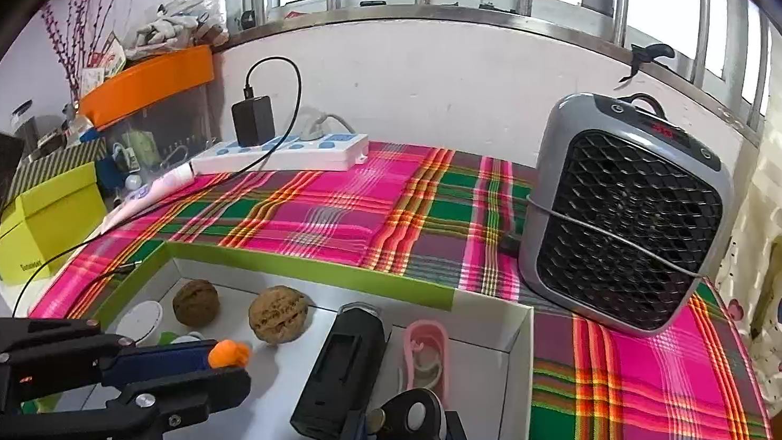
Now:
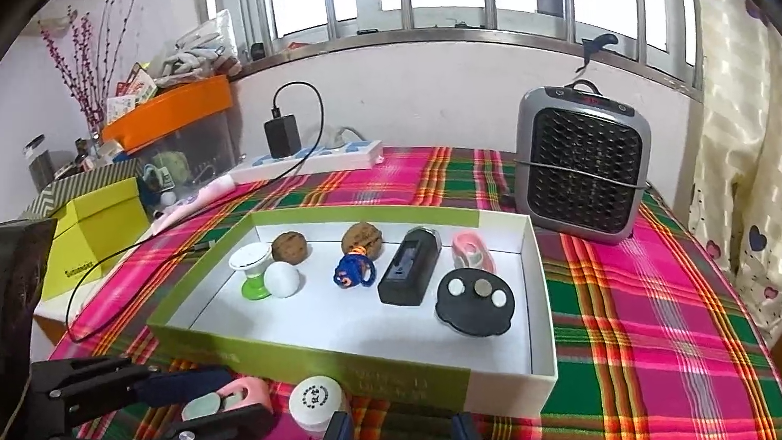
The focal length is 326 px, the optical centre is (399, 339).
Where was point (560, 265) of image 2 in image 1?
[562, 377]
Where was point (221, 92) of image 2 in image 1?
[201, 65]
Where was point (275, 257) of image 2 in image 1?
[176, 315]
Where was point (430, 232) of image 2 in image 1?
[375, 315]
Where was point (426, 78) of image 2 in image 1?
[436, 64]
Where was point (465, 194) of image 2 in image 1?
[454, 227]
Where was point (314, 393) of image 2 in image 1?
out of view
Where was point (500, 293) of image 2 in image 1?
out of view
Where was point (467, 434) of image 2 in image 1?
on the gripper
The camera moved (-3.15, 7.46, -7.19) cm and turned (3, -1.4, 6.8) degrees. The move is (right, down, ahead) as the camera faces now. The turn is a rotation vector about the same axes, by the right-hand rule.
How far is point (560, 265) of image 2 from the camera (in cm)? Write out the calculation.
Match in image 1: (562, 377)
Lens distortion: too large to triangulate
Depth by eye ≈ 22.6 cm
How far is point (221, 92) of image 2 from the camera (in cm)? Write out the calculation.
Match in image 1: (201, 65)
Lens distortion: too large to triangulate
Depth by eye ≈ 40.8 cm
